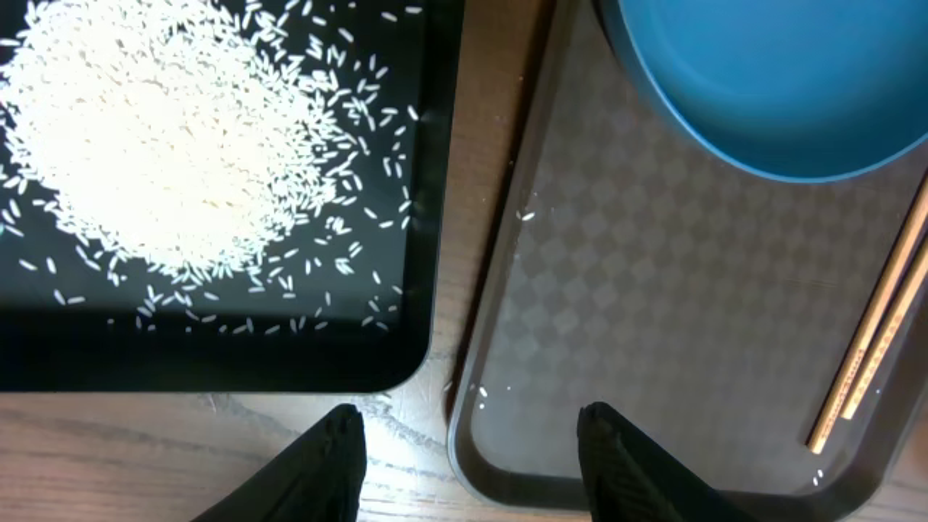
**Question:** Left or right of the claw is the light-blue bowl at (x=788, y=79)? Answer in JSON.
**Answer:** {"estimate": "right"}

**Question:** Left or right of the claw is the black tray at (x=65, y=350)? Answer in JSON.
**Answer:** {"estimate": "left"}

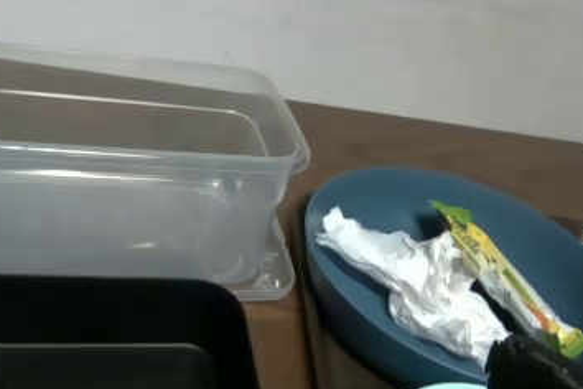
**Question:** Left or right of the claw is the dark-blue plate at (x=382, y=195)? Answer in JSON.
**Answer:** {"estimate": "right"}

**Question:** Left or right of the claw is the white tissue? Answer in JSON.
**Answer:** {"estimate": "right"}

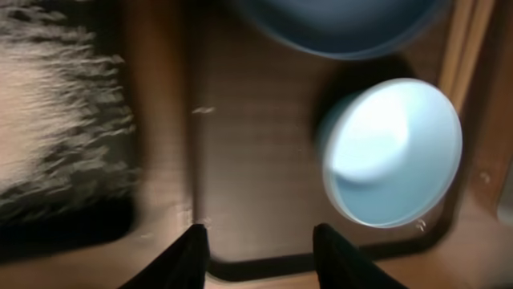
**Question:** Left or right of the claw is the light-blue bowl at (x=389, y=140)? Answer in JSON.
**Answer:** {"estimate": "right"}

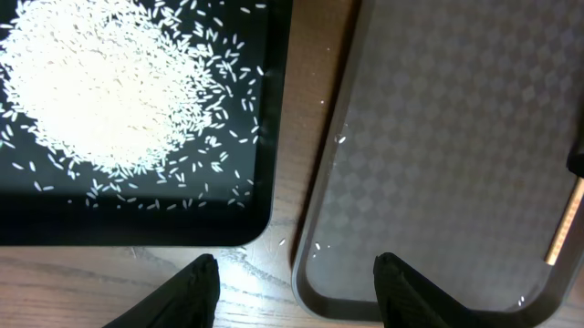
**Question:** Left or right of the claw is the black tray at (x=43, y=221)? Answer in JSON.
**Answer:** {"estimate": "left"}

